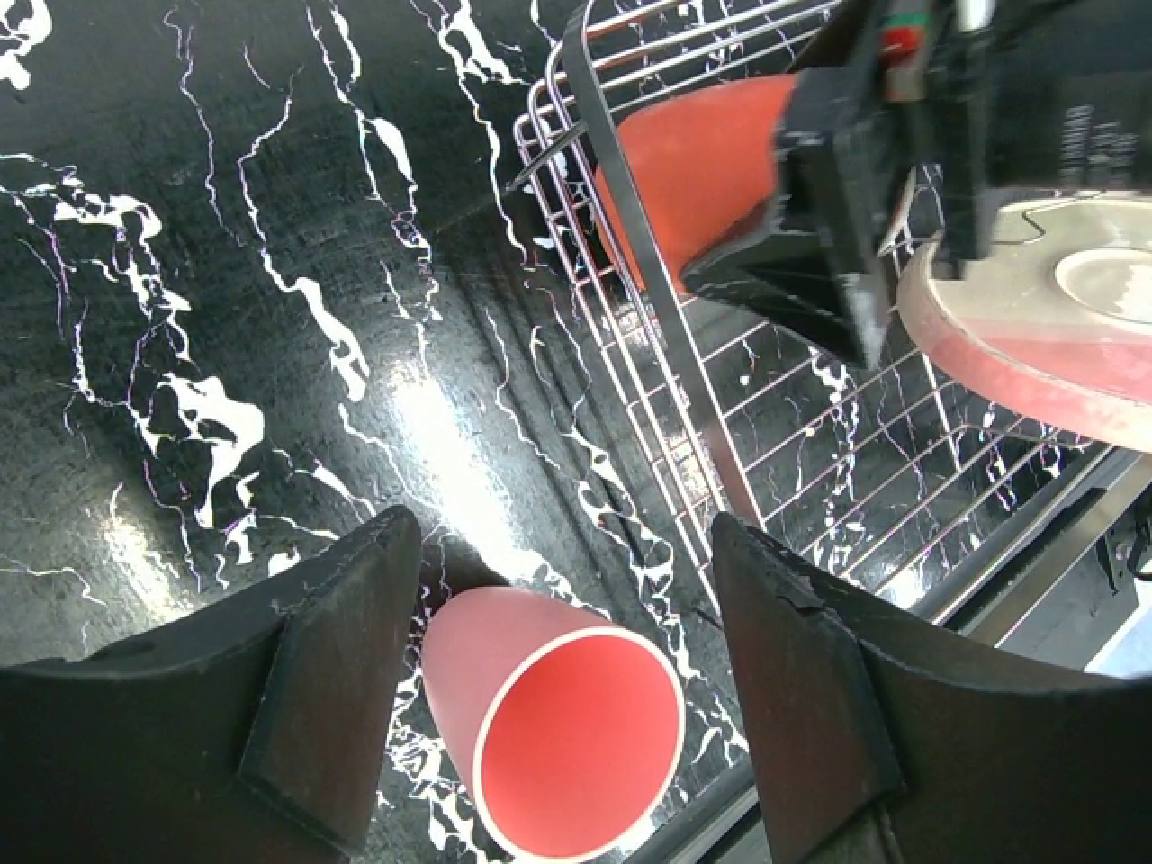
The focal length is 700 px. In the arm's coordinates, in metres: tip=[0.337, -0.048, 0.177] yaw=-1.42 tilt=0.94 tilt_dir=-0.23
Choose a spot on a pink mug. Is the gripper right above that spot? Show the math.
Pink mug: at (558, 706)
Spot straight below the gripper: (394, 474)
Offset right in the image ≈ 0.062 m
Offset up in the image ≈ -0.096 m
Image right, in the arm's axes = (cos(yaw), sin(yaw)) = (cos(-1.42), sin(-1.42)) = (0.150, -0.989)
Image up, in the arm's axes = (-sin(yaw), cos(yaw)) = (0.989, 0.150)
Move = offset right × image right + offset up × image up = 0.062 × (0.150, -0.989) + (-0.096) × (0.989, 0.150) = (-0.086, -0.076) m
Target = tip + move = (0.337, -0.048) + (-0.086, -0.076) = (0.251, -0.124) m
Distance to move = √((-0.086)² + (-0.076)²) = 0.115 m
Lined up (within 0.02 m)? 0.115 ≥ 0.02, so no
